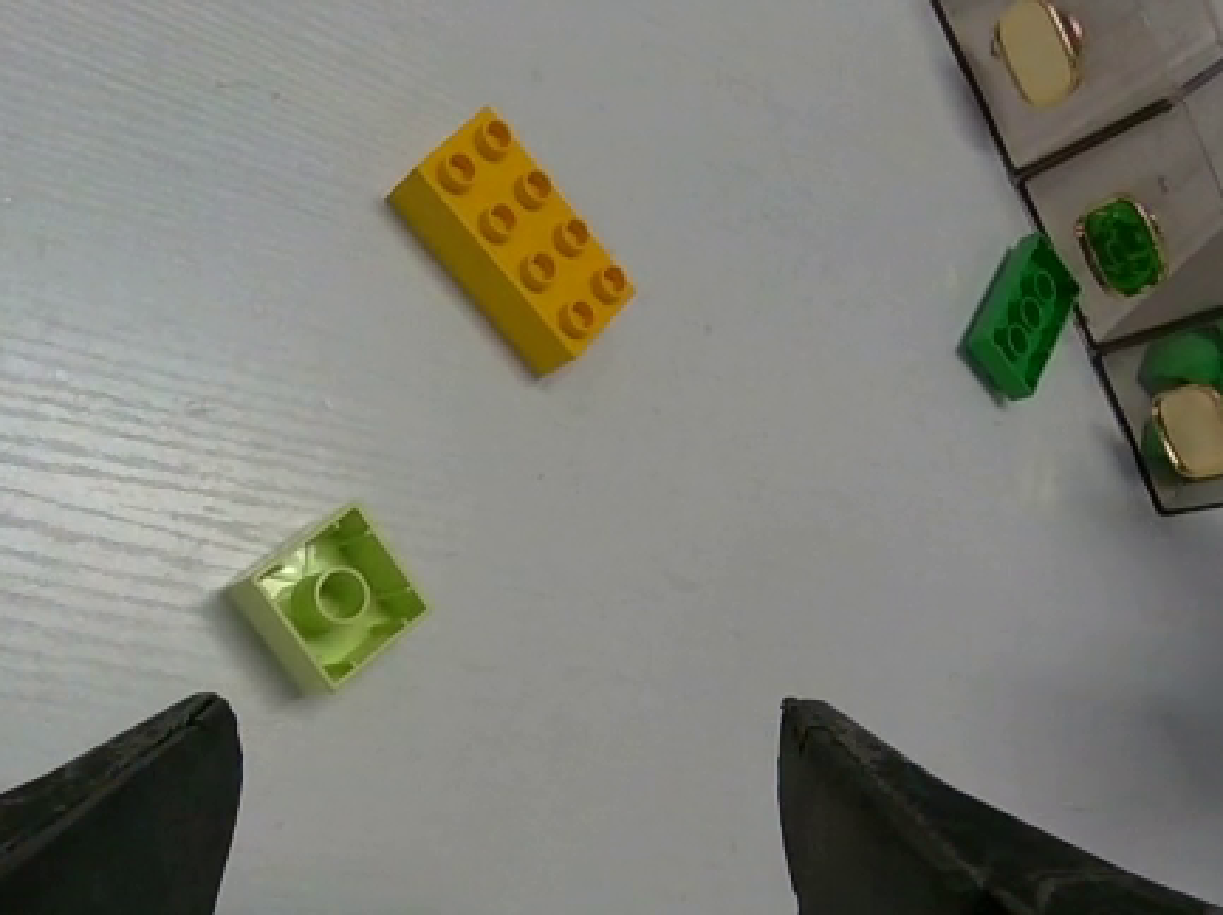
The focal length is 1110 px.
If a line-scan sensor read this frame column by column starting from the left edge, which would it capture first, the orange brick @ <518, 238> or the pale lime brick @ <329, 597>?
the pale lime brick
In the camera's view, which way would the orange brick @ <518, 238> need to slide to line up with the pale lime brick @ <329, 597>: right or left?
left
